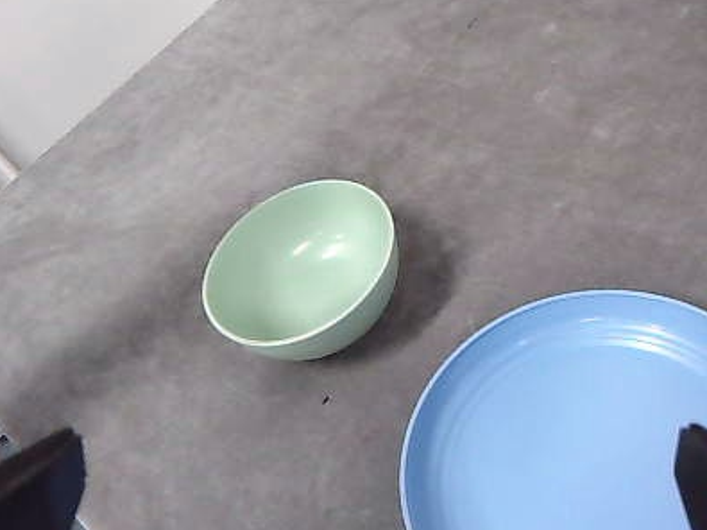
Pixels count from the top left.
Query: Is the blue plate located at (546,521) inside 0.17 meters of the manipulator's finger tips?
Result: No
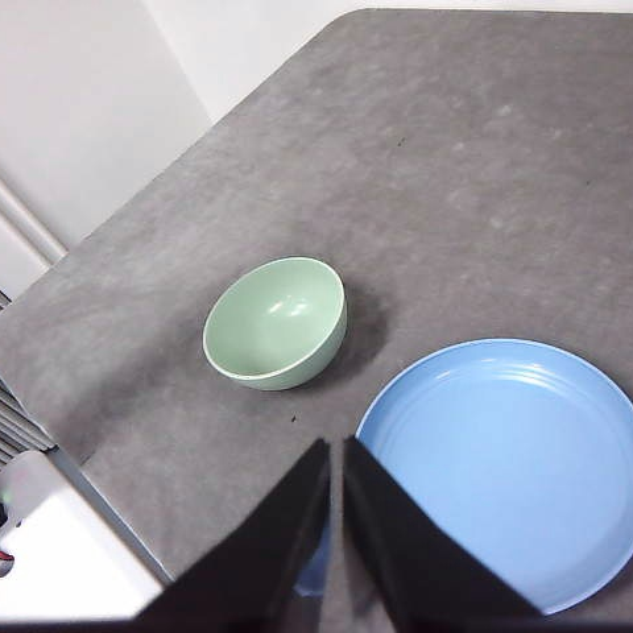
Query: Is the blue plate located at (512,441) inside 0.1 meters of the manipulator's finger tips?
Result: No
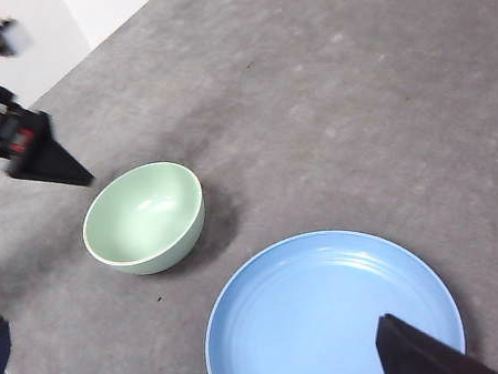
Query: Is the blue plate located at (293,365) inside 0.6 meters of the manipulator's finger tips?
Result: Yes
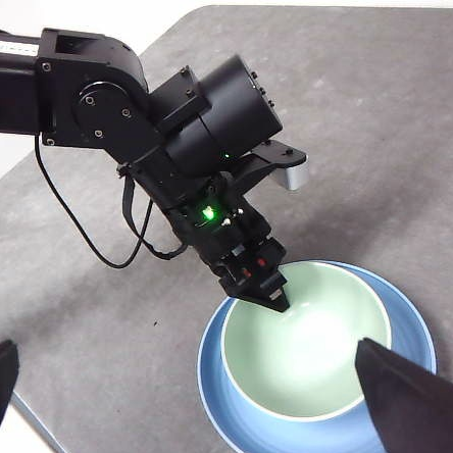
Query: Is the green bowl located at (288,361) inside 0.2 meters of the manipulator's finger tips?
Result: No
